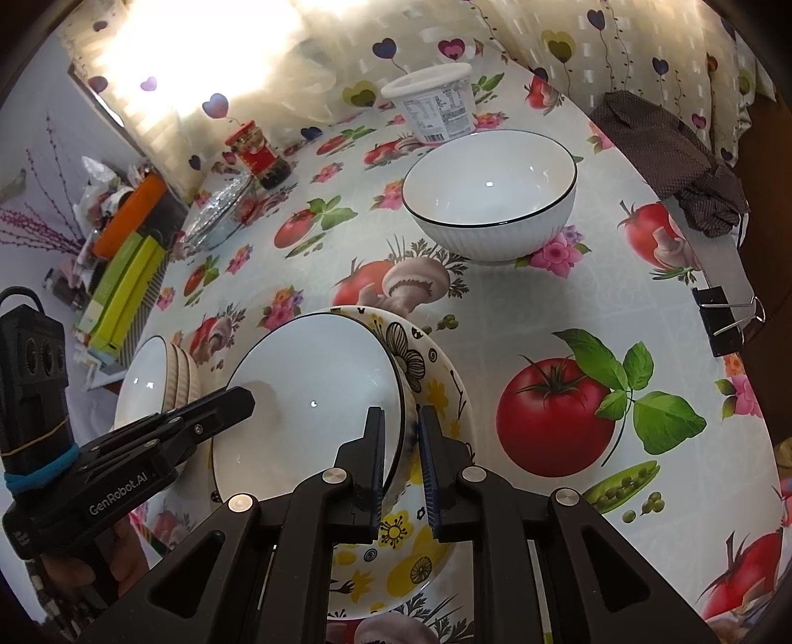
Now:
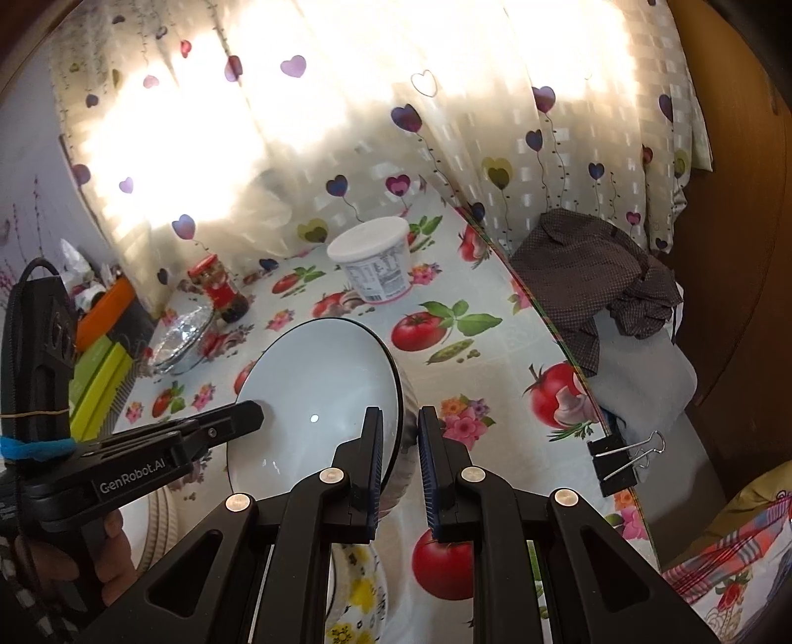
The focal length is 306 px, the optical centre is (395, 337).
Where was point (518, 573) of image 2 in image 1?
on the gripper
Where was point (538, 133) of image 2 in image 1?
[600, 13]
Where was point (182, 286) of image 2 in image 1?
[217, 168]
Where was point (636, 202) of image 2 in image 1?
[701, 106]
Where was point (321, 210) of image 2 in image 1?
[367, 73]
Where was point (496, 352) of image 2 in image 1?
[581, 186]
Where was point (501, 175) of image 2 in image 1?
[562, 48]
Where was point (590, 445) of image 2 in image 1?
[695, 292]
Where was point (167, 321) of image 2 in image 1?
[201, 202]
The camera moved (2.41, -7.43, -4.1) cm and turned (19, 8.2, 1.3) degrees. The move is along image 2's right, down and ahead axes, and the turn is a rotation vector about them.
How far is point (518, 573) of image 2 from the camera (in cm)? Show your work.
Match in image 1: it moves with the camera, so can't triangulate
Depth by eye ≈ 4.2 cm
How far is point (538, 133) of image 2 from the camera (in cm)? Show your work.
Match in image 1: (600, 13)
Lens distortion: too large to triangulate
Depth by eye ≈ 44.3 cm
